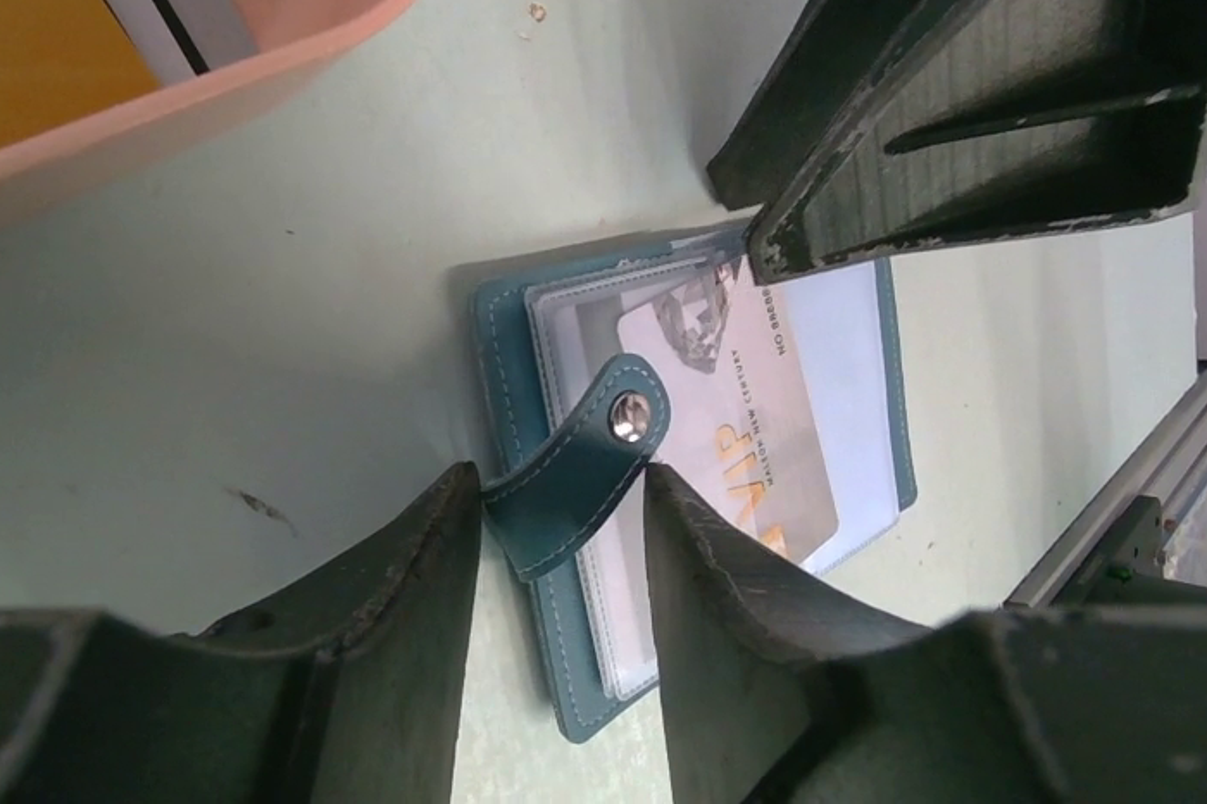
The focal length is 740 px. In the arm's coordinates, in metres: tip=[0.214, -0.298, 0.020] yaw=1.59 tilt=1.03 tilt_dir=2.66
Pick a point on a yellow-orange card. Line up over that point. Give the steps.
Yellow-orange card: pixel (7, 47)
Where the gripper would land: (560, 480)
Offset right in the image ≈ -0.088 m
Offset up in the image ≈ 0.064 m
Image right, in the arm's axes = (cos(yaw), sin(yaw)) = (cos(1.59), sin(1.59)) = (-0.019, 1.000)
Image up, in the arm's axes = (-sin(yaw), cos(yaw)) = (-1.000, -0.019)
Move = offset right · image right + offset up · image up = -0.088 · (-0.019, 1.000) + 0.064 · (-1.000, -0.019) = (-0.062, -0.089) m
New position = tip + move = (0.214, -0.298) + (-0.062, -0.089) = (0.152, -0.387) m
Length of the move = √((-0.062)² + (-0.089)²) = 0.108 m
Lined up already (within 0.02 m)? 0.108 ≥ 0.02, so no
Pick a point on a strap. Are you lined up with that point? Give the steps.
Strap: pixel (594, 451)
Where the gripper would land: (560, 480)
Offset right in the image ≈ -0.002 m
Offset up in the image ≈ 0.007 m
Image right, in the arm's axes = (cos(yaw), sin(yaw)) = (cos(1.59), sin(1.59)) = (-0.019, 1.000)
Image up, in the arm's axes = (-sin(yaw), cos(yaw)) = (-1.000, -0.019)
Move = offset right · image right + offset up · image up = -0.002 · (-0.019, 1.000) + 0.007 · (-1.000, -0.019) = (-0.007, -0.002) m
New position = tip + move = (0.214, -0.298) + (-0.007, -0.002) = (0.207, -0.300) m
Length of the move = √((-0.007)² + (-0.002)²) = 0.007 m
Lined up (within 0.02 m)? 0.007 < 0.02, so yes
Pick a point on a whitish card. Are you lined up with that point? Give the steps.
Whitish card: pixel (766, 444)
Where the gripper would land: (560, 480)
Offset right in the image ≈ 0.069 m
Offset up in the image ≈ 0.002 m
Image right, in the arm's axes = (cos(yaw), sin(yaw)) = (cos(1.59), sin(1.59)) = (-0.019, 1.000)
Image up, in the arm's axes = (-sin(yaw), cos(yaw)) = (-1.000, -0.019)
Move = offset right · image right + offset up · image up = 0.069 · (-0.019, 1.000) + 0.002 · (-1.000, -0.019) = (-0.003, 0.069) m
New position = tip + move = (0.214, -0.298) + (-0.003, 0.069) = (0.211, -0.229) m
Length of the move = √((-0.003)² + 0.069²) = 0.069 m
Lined up (within 0.02 m)? 0.069 ≥ 0.02, so no
